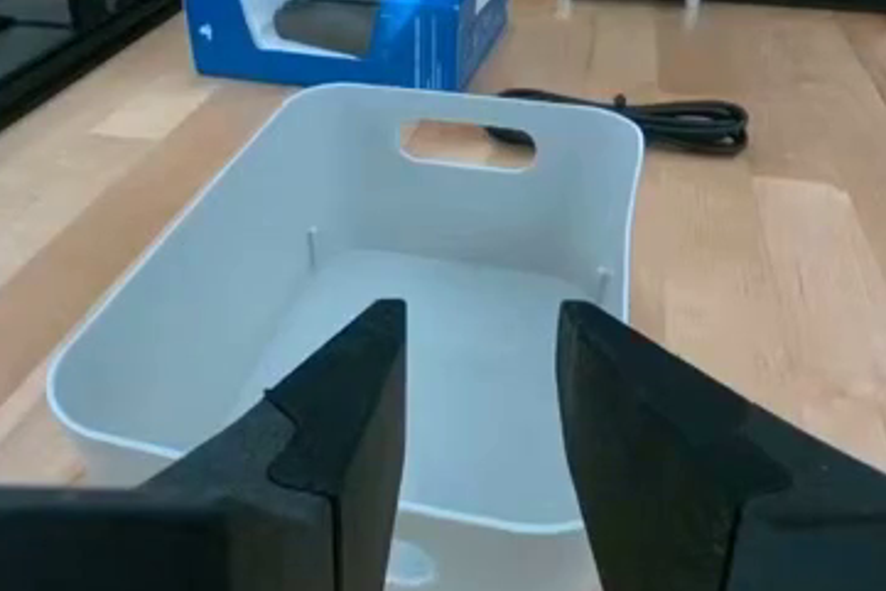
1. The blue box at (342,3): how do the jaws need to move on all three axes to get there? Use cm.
5.4 cm to the left, then 0.1 cm up, then 43.3 cm forward
